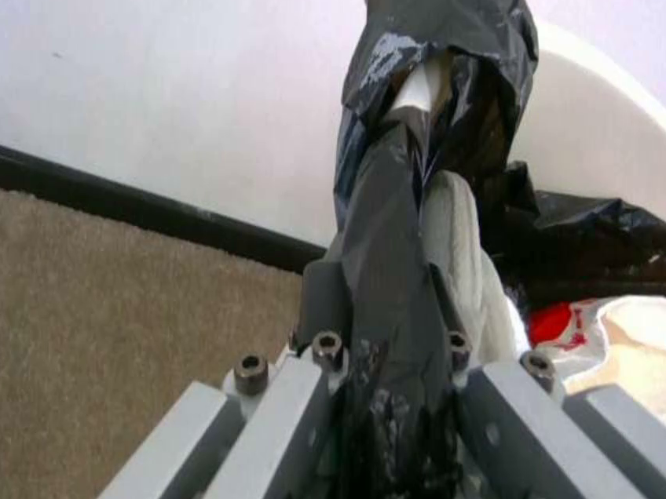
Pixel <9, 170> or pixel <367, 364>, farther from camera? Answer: Pixel <9, 170>
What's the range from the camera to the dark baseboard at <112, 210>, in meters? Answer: 0.417 m
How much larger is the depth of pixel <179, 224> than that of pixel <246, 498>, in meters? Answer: 0.377 m
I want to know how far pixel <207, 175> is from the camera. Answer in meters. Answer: 0.395 m
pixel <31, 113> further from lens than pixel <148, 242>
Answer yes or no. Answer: No
